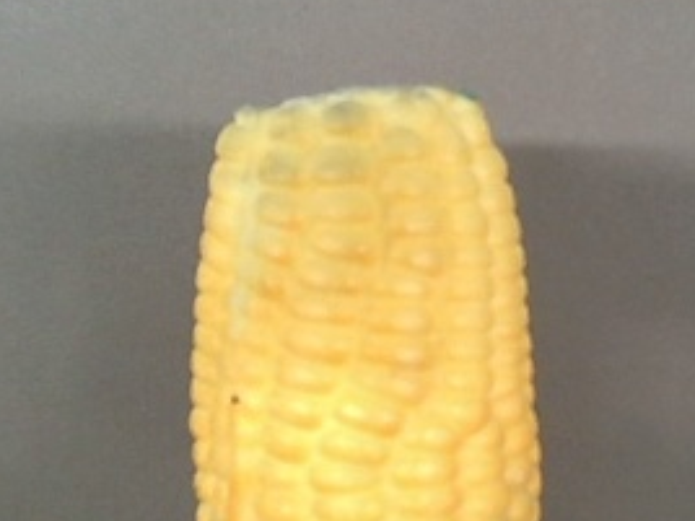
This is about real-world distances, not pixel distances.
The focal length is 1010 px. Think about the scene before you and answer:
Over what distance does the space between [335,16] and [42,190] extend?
6.6cm

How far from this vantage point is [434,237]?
122 mm

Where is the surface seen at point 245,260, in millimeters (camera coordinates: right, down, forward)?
(-12, 0, 124)

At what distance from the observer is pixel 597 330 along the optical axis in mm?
195

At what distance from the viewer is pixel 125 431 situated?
21.0cm

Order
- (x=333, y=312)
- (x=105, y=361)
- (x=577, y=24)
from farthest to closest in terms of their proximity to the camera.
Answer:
1. (x=105, y=361)
2. (x=577, y=24)
3. (x=333, y=312)

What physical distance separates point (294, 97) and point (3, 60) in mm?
55

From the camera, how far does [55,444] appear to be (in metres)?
0.213

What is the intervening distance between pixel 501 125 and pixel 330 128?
72mm

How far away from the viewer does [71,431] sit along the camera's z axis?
0.211m

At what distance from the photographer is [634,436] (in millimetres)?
199

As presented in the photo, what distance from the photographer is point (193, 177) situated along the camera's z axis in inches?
7.75

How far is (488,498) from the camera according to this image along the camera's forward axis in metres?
0.123

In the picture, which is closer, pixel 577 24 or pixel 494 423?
pixel 494 423

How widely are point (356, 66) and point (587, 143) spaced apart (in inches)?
1.81

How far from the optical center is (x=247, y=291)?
0.124m

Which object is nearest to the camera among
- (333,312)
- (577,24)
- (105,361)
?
(333,312)

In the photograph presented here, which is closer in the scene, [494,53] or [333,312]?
[333,312]

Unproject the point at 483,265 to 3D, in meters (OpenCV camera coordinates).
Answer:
(0.017, 0.001, 0.125)

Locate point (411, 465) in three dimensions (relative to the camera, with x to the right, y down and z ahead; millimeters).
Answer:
(8, 25, 121)

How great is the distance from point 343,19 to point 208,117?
3.2 cm

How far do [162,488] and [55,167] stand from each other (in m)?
0.069
